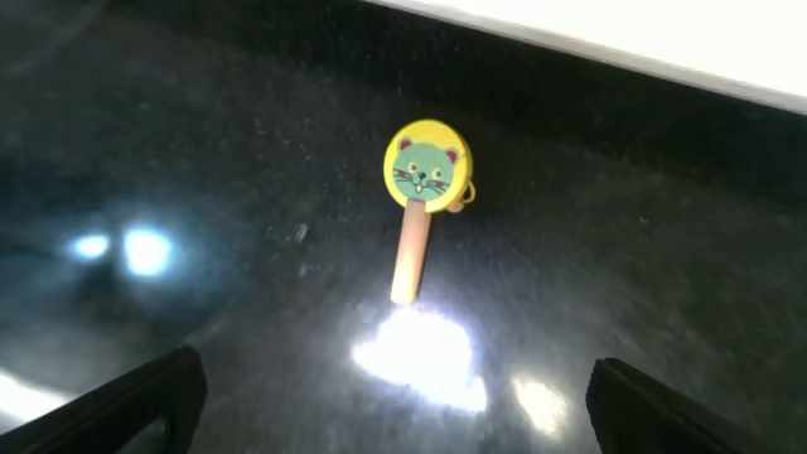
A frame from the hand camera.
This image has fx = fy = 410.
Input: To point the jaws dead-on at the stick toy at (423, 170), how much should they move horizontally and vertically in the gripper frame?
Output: 0.8 centimetres right, 0.0 centimetres up
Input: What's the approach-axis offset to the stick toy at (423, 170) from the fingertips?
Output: Around 12.9 centimetres
